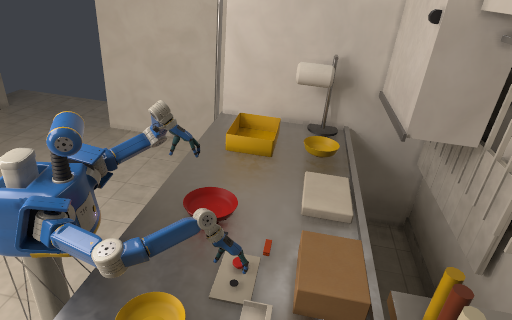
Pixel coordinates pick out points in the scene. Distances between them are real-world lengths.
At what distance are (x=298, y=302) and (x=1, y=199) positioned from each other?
1.158m

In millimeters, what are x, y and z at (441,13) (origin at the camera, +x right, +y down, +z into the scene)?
(927, -732, 1711)

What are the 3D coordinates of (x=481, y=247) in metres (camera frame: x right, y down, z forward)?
(1.206, 0.468, 1.830)

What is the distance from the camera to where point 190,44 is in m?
4.074

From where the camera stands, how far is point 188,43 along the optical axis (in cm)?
407.3

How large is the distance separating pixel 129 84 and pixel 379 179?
3.279 meters

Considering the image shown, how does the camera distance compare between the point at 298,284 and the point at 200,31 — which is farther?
the point at 200,31

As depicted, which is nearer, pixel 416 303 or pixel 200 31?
pixel 416 303

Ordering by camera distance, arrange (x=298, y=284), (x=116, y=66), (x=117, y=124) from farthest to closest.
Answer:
(x=117, y=124), (x=116, y=66), (x=298, y=284)

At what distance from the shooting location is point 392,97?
7.949 feet

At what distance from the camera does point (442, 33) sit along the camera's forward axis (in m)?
1.723

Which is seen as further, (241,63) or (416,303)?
(241,63)

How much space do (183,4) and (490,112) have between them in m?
3.284

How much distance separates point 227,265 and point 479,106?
1569 mm

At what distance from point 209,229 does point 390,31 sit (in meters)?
2.177

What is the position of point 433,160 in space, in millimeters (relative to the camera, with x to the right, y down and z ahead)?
(1373, 4, 2648)

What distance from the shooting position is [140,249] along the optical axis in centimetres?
107.9

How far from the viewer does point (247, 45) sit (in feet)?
9.163

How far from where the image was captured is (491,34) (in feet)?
5.539

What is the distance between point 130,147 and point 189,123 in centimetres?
291.3

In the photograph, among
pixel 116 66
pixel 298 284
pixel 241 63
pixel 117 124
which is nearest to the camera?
pixel 298 284

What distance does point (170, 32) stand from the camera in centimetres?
405.1

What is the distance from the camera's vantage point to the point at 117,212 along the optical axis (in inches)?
123.65
